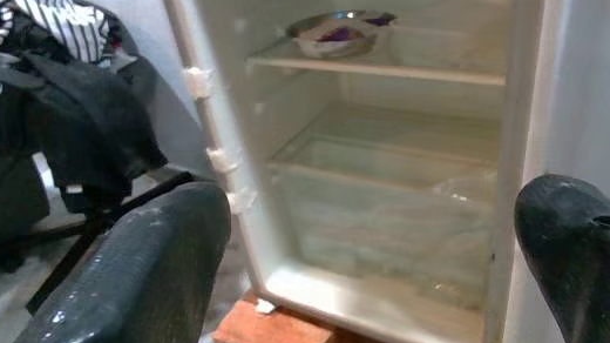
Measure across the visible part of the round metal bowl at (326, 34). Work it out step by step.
Physical span: about 12.6 cm
Edge pixels: (291, 37), (380, 30)
Apparent span = sqrt((380 - 291)^2 + (37 - 30)^2) = 89 px
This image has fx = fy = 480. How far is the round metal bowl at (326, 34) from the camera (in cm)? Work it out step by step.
Distance from the camera = focal length * physical span / apparent span = 480 * 12.6 / 89 = 68.0 cm
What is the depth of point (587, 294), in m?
0.077
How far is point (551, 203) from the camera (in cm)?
9.0
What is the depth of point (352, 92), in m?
0.953
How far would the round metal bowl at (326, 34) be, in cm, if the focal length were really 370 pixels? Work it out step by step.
Distance from the camera = focal length * physical span / apparent span = 370 * 12.6 / 89 = 52.4 cm
